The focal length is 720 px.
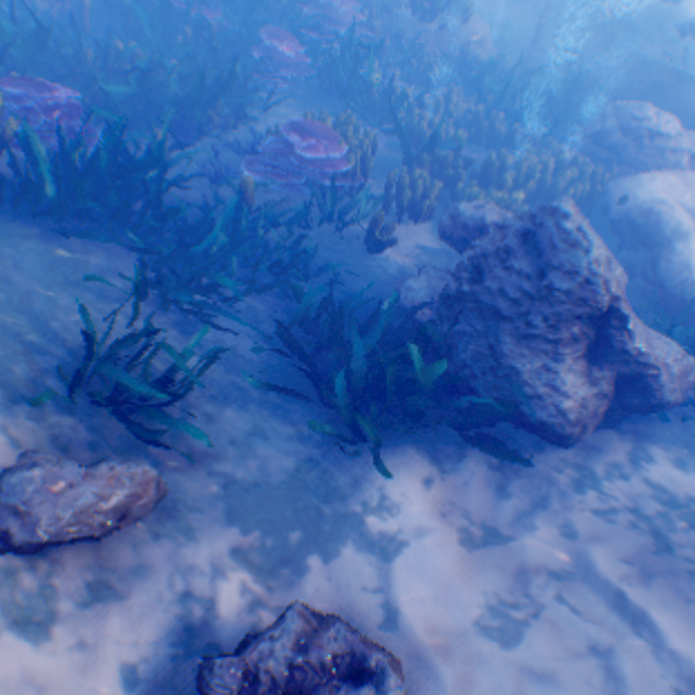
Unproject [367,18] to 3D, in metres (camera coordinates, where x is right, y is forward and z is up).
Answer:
(0.42, 14.55, 6.64)

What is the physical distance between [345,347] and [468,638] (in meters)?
3.07

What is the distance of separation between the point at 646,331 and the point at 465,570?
136 inches

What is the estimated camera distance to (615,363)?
6940 mm

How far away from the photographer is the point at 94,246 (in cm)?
774

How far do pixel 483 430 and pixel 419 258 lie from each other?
3.27 metres

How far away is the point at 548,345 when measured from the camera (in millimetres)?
6711

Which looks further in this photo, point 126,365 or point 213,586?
point 126,365

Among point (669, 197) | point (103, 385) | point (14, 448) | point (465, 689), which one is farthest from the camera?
point (669, 197)

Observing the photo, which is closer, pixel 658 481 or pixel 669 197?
pixel 658 481

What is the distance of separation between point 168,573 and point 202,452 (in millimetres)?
1283

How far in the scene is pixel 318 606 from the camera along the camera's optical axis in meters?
5.24

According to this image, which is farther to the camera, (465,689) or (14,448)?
(14,448)

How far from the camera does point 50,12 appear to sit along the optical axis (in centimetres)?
1254

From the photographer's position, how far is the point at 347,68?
13.6 m

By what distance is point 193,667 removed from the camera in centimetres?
461

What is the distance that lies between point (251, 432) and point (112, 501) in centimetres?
187

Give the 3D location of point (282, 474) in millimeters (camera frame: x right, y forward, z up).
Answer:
(-563, 6286, -1122)

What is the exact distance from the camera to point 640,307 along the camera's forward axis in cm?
1003

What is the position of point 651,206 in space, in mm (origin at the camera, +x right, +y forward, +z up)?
(4670, 10863, 2155)

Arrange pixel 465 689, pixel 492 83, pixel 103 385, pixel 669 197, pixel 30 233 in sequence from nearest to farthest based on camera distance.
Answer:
pixel 465 689
pixel 103 385
pixel 30 233
pixel 669 197
pixel 492 83

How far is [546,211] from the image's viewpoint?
652cm

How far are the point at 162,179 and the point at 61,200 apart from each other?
3.47 ft
